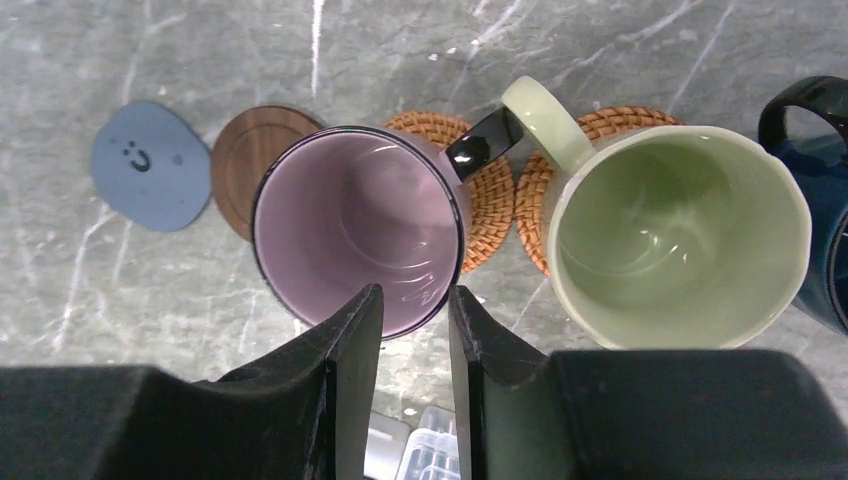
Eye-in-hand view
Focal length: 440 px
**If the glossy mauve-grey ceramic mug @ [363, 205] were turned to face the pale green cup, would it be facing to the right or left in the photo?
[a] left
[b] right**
[b] right

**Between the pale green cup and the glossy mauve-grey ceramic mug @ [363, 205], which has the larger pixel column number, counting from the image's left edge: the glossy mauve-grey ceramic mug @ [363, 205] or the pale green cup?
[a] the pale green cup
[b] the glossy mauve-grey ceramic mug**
[a] the pale green cup

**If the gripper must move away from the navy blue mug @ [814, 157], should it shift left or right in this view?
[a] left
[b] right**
[a] left

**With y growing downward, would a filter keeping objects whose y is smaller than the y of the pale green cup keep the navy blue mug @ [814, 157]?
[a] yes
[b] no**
[a] yes

